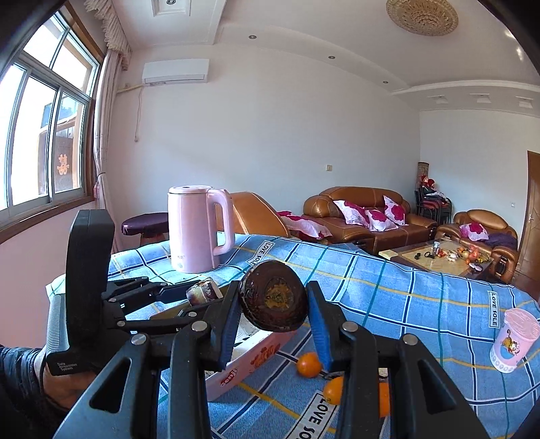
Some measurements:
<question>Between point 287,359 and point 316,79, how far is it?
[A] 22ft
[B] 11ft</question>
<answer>B</answer>
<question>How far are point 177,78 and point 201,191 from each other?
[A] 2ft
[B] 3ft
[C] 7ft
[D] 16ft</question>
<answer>C</answer>
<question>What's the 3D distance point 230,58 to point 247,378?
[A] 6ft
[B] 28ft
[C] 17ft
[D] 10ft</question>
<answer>D</answer>
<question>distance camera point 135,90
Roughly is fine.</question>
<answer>5ft</answer>
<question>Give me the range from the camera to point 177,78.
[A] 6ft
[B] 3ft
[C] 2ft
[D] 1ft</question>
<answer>A</answer>
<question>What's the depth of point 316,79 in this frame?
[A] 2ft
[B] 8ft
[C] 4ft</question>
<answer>B</answer>
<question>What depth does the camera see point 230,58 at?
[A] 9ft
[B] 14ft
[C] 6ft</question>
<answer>C</answer>
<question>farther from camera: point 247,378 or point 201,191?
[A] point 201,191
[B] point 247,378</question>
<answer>A</answer>
